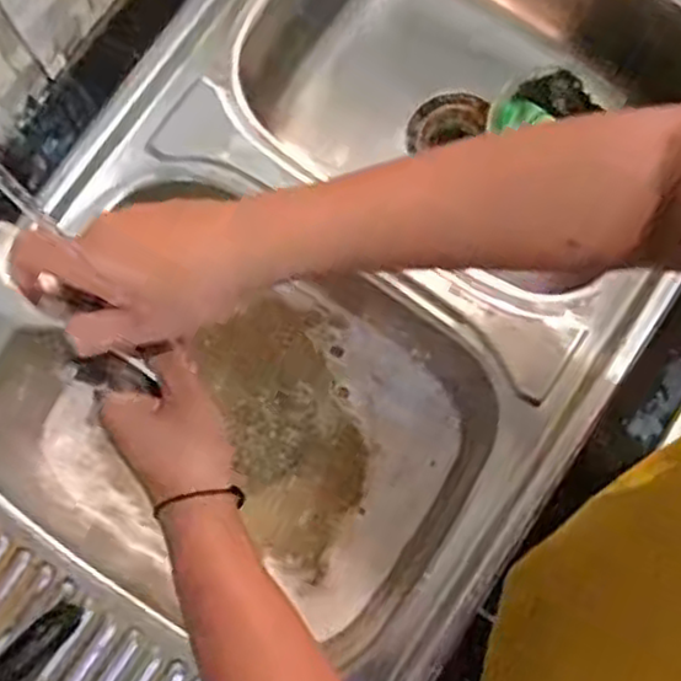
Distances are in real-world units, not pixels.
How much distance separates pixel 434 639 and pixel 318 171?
49.1 cm

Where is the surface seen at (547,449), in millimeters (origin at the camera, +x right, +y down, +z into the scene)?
(173, 91, 699)

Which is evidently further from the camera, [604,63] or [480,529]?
[604,63]

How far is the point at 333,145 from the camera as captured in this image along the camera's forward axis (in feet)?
3.00

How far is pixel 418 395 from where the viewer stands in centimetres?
84.8

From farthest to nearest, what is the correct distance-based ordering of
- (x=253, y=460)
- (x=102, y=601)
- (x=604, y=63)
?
1. (x=604, y=63)
2. (x=253, y=460)
3. (x=102, y=601)

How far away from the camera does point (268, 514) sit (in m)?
0.81

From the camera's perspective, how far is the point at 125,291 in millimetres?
454

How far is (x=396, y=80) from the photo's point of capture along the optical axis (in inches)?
36.91

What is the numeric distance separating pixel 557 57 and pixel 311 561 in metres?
0.59

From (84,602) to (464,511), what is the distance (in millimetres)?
323

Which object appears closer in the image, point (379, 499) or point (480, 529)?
point (480, 529)

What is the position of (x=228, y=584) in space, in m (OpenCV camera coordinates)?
(-0.061, 0.133, 0.454)

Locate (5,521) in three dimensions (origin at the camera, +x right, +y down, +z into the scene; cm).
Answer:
(-27.2, 14.8, 68.0)

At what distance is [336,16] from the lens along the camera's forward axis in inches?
36.22

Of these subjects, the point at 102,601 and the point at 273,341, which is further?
the point at 273,341

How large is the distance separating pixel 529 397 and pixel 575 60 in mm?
418

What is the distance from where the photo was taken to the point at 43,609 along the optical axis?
656 millimetres

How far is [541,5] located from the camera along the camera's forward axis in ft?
2.92

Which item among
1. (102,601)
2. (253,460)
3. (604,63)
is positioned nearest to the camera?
(102,601)

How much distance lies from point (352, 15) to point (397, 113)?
11.5 cm

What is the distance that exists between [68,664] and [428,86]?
682 millimetres

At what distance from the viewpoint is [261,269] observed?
443 millimetres
